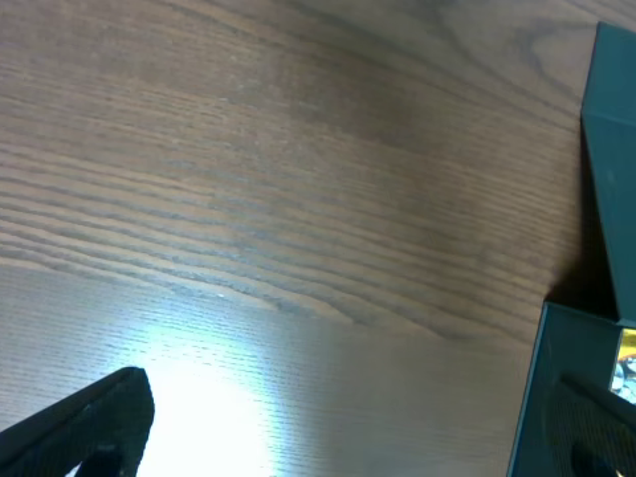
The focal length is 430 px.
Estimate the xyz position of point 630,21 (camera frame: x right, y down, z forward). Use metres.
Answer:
(0.269, -0.187, 0.352)

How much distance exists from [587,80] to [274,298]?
0.319m

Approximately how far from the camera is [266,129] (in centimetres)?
32.1

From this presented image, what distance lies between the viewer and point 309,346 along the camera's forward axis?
13.20 inches

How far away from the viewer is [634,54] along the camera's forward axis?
1.163 ft

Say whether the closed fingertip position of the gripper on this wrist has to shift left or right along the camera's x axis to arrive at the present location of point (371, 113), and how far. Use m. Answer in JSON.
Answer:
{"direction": "right", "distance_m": 0.036}

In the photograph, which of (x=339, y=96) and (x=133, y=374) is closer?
(x=133, y=374)

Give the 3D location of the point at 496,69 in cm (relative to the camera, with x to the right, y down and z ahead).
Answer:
(14.5, -13.7, 34.0)

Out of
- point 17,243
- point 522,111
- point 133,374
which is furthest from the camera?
point 522,111

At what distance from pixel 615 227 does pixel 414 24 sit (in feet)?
0.715

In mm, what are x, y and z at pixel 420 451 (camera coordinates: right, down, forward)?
(86, 178, 353)

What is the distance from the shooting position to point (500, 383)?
358 millimetres

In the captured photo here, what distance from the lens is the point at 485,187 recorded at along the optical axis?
1.132 feet

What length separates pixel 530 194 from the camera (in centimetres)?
35.0

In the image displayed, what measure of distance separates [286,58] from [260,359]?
0.226 m

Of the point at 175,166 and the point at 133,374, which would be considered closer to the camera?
the point at 133,374

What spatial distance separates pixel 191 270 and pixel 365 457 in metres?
0.204

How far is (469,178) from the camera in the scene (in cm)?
34.3

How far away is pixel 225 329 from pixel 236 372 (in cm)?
3.5

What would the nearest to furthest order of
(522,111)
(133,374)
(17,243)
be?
(133,374)
(17,243)
(522,111)

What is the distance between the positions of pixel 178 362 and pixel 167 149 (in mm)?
156

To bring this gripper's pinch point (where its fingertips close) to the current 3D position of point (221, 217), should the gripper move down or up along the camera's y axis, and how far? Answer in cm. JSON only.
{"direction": "up", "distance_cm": 4.9}

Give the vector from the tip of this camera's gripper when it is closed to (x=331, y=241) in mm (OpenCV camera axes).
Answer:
(6, -31, 237)

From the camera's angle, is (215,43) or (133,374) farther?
(215,43)

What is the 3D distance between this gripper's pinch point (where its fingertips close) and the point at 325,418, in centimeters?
26.8

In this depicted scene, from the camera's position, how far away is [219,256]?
32.3 centimetres

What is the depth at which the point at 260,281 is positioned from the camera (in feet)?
1.075
